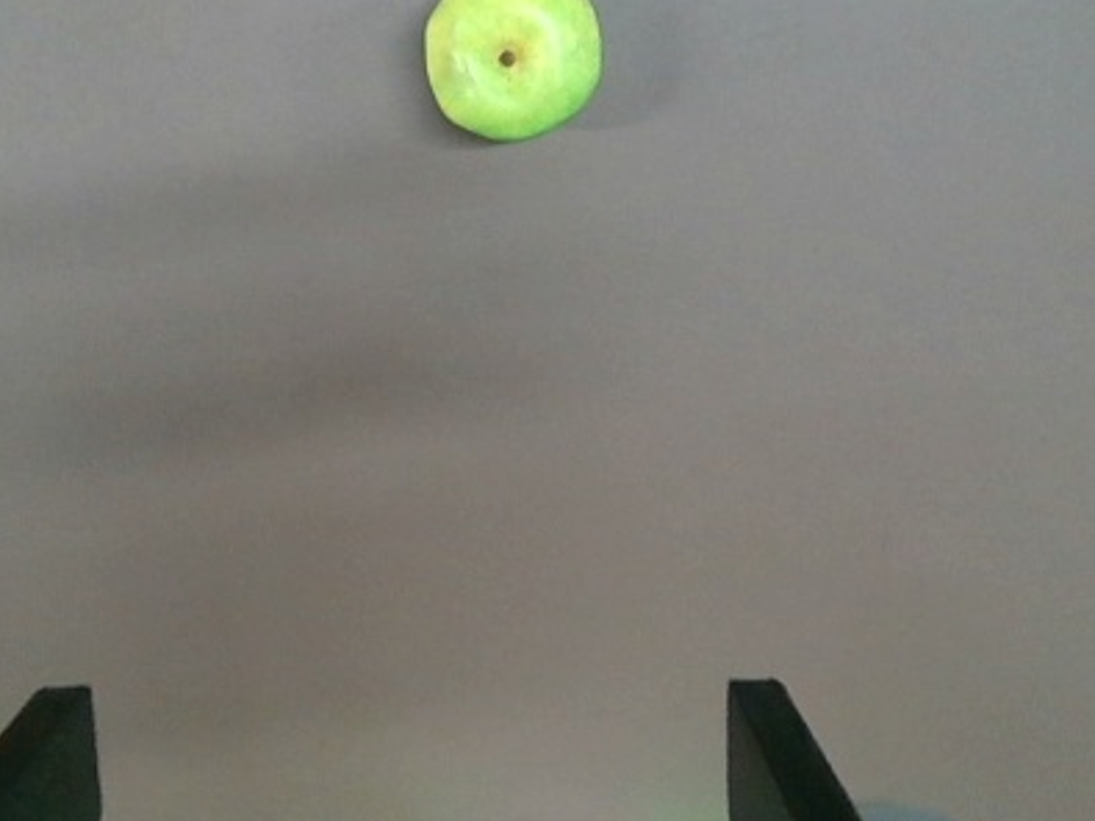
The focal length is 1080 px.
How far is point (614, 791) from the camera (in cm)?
63.9
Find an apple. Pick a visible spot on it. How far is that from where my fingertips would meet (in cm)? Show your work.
Where the fingertips would meet: at (412, 703), depth ≈ 16.4 cm
Apple: at (511, 31), depth ≈ 43.9 cm
Forward = object depth - fingertip depth = 43.9 - 16.4 = 27.5 cm
Right of the fingertips ≈ 2.2 cm
Down from the fingertips ≈ -17.4 cm
Distance = sqrt(forward^2 + right^2 + down^2) = sqrt(27.5^2 + 2.2^2 + (-17.4)^2) = 32.6 cm
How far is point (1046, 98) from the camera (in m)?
0.512
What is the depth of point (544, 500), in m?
0.583
